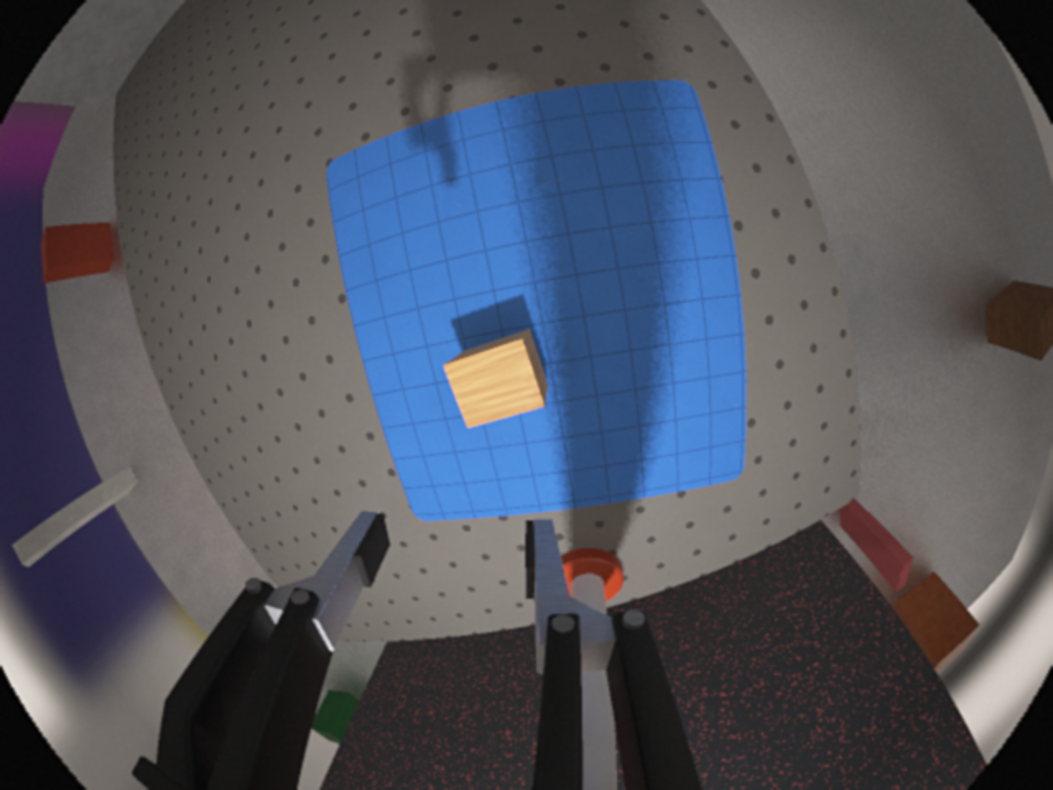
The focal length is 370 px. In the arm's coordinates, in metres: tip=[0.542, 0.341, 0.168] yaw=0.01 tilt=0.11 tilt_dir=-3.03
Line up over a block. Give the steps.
Block: pixel (497, 379)
Going straight down, the gripper lands at: (521, 377)
Gap right in the picture ≈ -0.019 m
Gap up in the picture ≈ -0.002 m
Picture right, in the arm's axes = (cos(yaw), sin(yaw)) = (cos(0.01), sin(0.01)) = (1.000, 0.010)
Picture up, in the arm's axes = (-sin(yaw), cos(yaw)) = (-0.010, 1.000)
Move = gap right · picture right + gap up · picture up = -0.019 · (1.000, 0.010) + (-0.002) · (-0.010, 1.000) = (-0.019, -0.002) m
New position = tip + move = (0.542, 0.341) + (-0.019, -0.002) = (0.523, 0.339) m
Length of the move = √((-0.019)² + (-0.002)²) = 0.019 m
Lined up before moving (within 0.02 m)? 0.019 < 0.02, so yes
